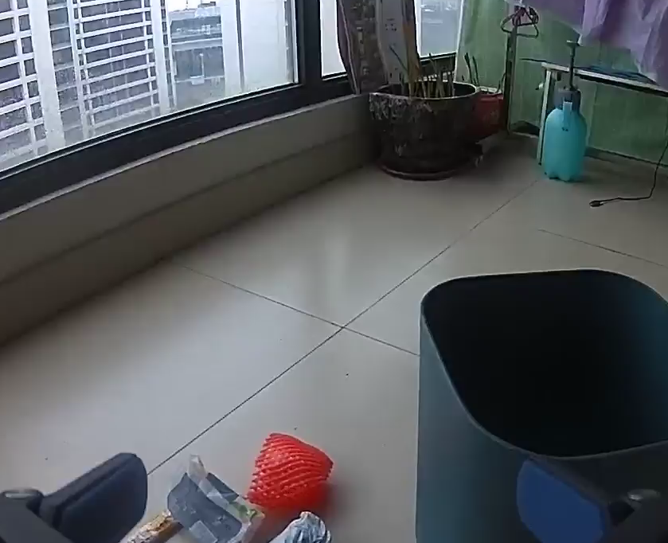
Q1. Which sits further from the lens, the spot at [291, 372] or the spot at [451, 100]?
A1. The more distant is the spot at [451, 100].

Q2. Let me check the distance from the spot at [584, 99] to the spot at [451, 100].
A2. Somewhere around 2.0 feet.

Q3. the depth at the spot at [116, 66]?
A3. That's 3.7 feet.

